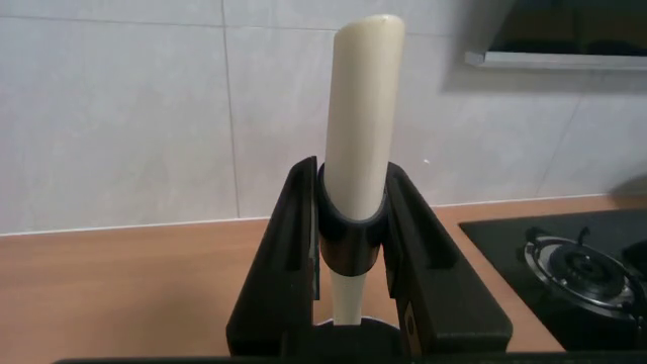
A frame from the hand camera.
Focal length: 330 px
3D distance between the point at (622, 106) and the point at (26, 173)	1.30 m
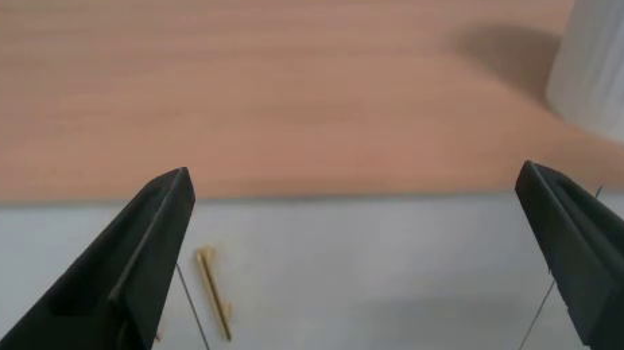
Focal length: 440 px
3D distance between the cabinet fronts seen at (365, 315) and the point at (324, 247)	0.14 m
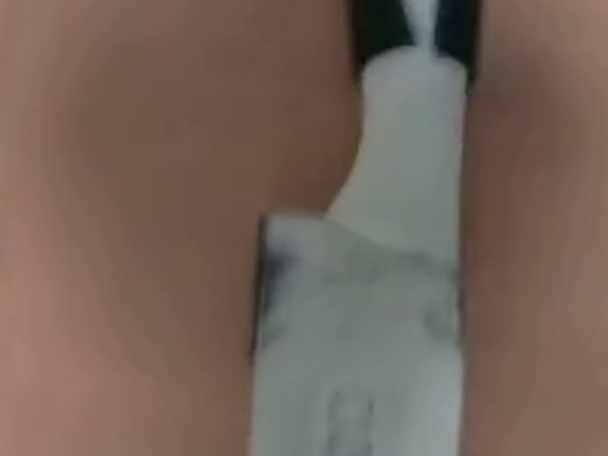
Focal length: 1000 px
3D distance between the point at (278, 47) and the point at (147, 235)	0.06 m
